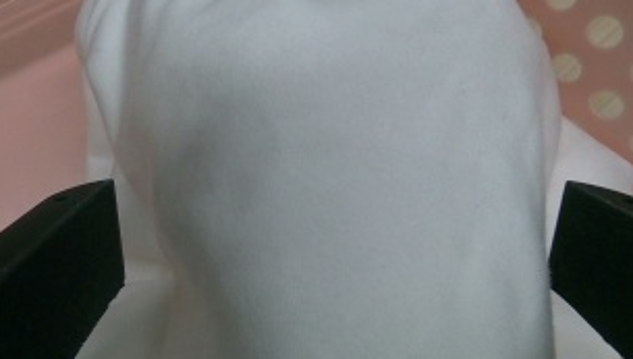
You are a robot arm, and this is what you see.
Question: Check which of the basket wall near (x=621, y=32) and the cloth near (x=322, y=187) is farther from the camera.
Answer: The basket wall sits farther back.

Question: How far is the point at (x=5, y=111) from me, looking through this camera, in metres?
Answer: It's roughly 0.149 m from the lens.

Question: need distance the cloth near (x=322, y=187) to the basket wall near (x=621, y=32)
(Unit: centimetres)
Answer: ~9.5 cm

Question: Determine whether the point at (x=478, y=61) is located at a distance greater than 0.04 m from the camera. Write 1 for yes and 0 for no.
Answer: 1

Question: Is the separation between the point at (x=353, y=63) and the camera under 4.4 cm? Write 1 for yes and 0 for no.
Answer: 0

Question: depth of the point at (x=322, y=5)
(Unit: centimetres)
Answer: 9.2 cm from the camera.

